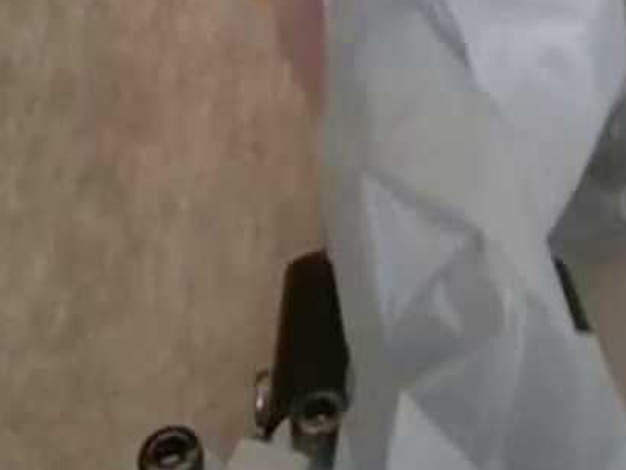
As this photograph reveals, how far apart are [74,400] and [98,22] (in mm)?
151

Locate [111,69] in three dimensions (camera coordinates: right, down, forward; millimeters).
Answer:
(-105, -64, 395)

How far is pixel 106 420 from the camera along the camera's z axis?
1.135ft

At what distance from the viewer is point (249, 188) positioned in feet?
1.295

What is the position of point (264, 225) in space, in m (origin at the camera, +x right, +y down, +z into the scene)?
(-0.025, -0.004, 0.391)

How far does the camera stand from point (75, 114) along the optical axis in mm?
384

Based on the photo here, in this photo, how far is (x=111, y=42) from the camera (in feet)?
1.308

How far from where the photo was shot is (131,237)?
373 millimetres

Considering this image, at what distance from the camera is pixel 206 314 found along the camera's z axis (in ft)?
1.215

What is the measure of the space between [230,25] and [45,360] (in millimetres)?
167

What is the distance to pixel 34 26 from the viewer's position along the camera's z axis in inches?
15.38

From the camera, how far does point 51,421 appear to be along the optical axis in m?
0.341

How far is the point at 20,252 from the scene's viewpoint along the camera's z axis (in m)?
0.359

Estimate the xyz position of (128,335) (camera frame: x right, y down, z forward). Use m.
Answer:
(-0.087, 0.036, 0.359)

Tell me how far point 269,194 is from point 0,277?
133 millimetres
